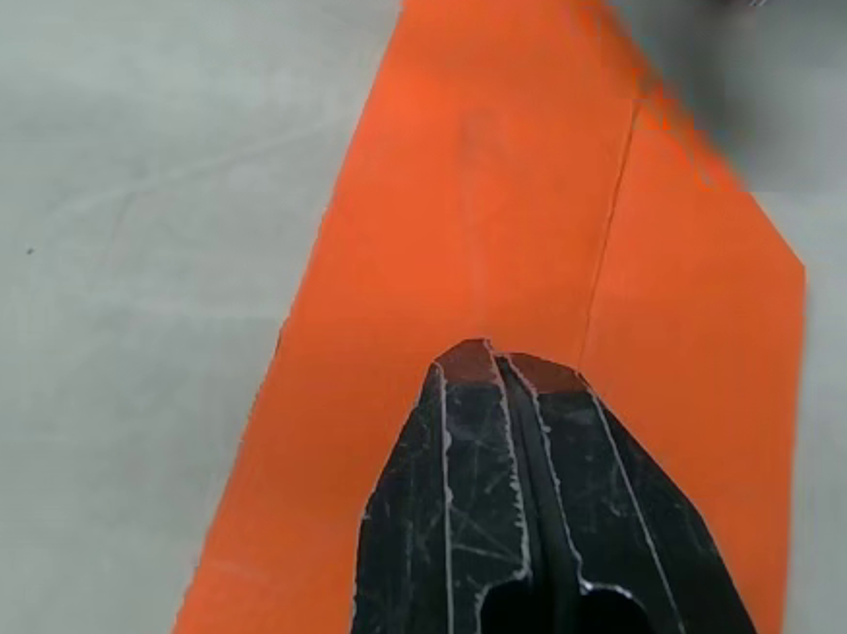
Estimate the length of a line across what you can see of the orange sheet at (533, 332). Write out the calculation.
True span ≈ 6.9 cm
Edges: (312, 253), (794, 426)
Span in pixels = √((794 - 312)² + (426 - 253)²) = 512 px
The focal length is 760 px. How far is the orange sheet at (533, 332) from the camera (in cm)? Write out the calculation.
Distance = focal length · true span / span in pixels = 760 · 6.9 / 512 = 10.2 cm
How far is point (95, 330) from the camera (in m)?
0.093
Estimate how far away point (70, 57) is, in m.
0.106
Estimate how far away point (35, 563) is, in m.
0.081
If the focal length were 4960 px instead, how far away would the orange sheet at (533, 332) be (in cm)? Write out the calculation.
Distance = focal length · true span / span in pixels = 4960 · 6.9 / 512 = 66.8 cm
